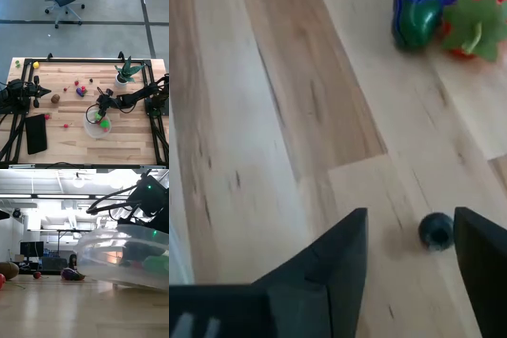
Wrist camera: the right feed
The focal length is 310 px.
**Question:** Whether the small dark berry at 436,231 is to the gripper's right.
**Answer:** Yep

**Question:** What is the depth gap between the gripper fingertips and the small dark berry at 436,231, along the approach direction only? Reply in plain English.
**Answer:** Depth-wise, along the approach, the small dark berry at 436,231 lies in front of the fingers by 1.3 centimetres.

